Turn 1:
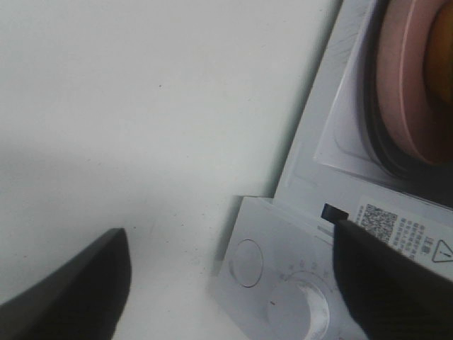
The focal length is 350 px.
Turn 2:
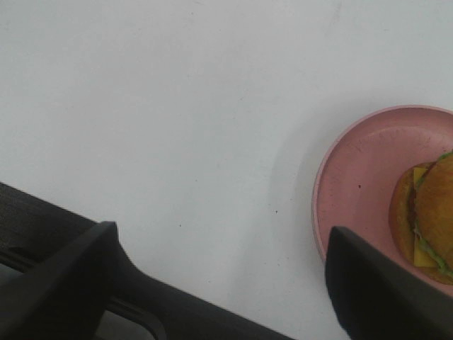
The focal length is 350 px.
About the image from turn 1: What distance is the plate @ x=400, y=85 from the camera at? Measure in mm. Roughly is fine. 257 mm
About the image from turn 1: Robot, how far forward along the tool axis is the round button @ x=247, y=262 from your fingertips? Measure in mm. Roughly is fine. 128 mm
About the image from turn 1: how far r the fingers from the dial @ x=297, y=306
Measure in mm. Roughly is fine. 123 mm
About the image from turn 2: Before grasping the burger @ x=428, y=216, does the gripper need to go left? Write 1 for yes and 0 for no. 0
